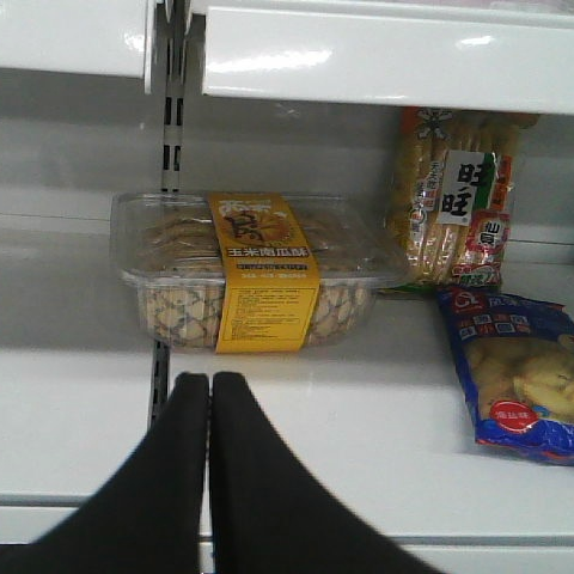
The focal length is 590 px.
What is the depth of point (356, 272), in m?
0.461
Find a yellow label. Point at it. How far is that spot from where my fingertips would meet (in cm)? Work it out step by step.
Where the fingertips would meet: at (215, 415), depth ~ 12.0 cm
Yellow label: at (269, 263), depth ~ 45.2 cm
Forward = object depth - fingertip depth = 45.2 - 12.0 = 33.2 cm
Right of the fingertips ~ 4.2 cm
Down from the fingertips ~ -3.4 cm
Straight-line distance = sqrt(forward**2 + right**2 + down**2) = sqrt(33.2**2 + 4.2**2 + (-3.4)**2) = 33.6 cm
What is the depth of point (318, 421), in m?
0.446
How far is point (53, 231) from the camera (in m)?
0.654
